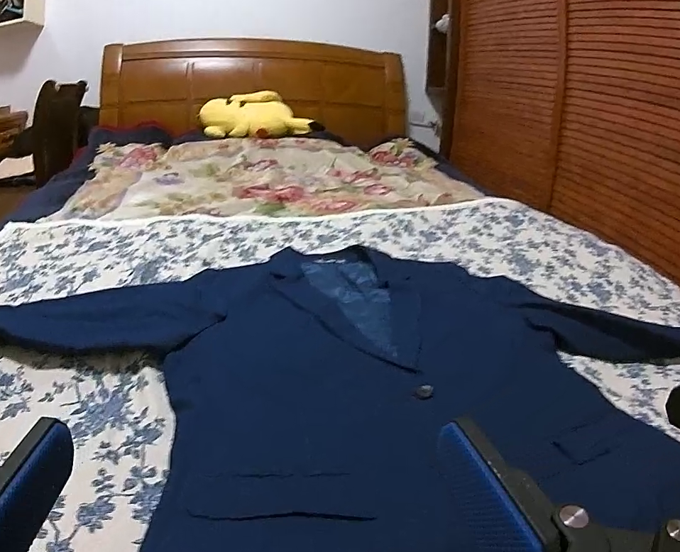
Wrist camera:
What depth would a depth sensor at the camera report for the point at column 459, row 362?
A. 118 mm B. 234 mm C. 463 mm
C. 463 mm
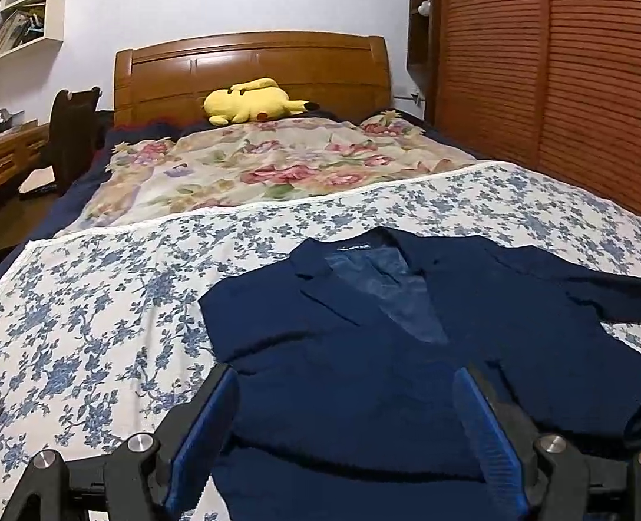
What depth would a depth sensor at the camera report for the point at column 263, row 475?
A. 113 mm B. 219 mm
B. 219 mm
